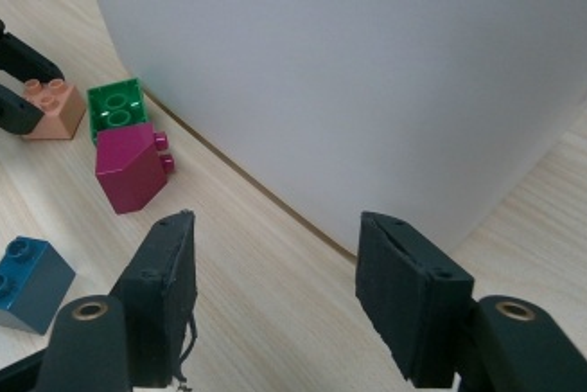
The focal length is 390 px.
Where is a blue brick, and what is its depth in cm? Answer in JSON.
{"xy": [18, 301], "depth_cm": 15.3}
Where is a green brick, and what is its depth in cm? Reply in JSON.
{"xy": [115, 99], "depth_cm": 23.3}
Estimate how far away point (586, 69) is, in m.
0.086
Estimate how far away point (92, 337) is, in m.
0.061
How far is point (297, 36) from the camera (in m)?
0.121
